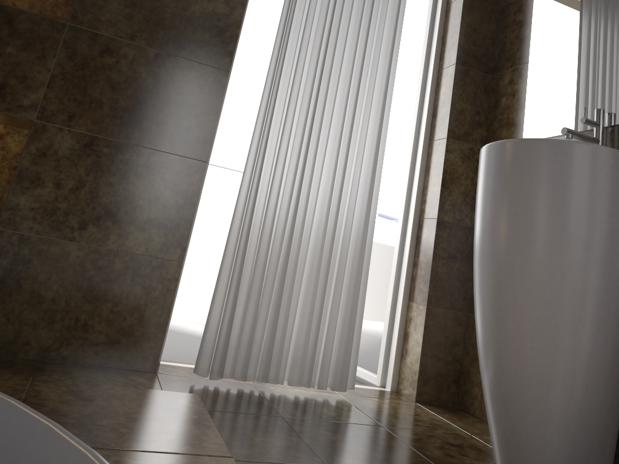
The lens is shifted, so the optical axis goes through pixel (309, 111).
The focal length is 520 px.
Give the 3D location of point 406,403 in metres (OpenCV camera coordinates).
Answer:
(0.37, 1.11, 1.98)

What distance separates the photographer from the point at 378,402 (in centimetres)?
190

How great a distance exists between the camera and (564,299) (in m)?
1.37

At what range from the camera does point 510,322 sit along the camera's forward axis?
142cm

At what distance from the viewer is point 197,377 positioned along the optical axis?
1763 mm

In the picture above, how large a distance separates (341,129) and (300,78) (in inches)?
10.3

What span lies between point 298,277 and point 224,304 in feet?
0.92

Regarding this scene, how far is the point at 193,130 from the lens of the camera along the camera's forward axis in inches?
75.2

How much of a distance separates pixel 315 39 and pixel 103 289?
1187 mm

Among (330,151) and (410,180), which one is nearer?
(330,151)

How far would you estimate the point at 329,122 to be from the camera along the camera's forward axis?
2.07 meters

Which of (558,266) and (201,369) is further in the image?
(201,369)

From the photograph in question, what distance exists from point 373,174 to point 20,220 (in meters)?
1.25

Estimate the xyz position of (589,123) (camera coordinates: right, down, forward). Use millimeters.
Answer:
(940, 39, 1756)

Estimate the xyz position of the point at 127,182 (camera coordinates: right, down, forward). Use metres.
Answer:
(-0.62, 0.24, 1.80)

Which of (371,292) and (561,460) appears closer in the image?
(561,460)

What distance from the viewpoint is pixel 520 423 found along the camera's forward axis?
1.38 metres

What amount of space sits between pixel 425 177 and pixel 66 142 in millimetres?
1497

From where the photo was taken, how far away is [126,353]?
1.70 m

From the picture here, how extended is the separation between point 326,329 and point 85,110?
3.83 ft

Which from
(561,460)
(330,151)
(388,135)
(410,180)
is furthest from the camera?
(388,135)

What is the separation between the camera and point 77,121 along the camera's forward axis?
69.9 inches

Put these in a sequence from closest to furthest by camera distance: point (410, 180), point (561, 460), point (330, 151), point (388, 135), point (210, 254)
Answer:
point (561, 460), point (330, 151), point (410, 180), point (388, 135), point (210, 254)
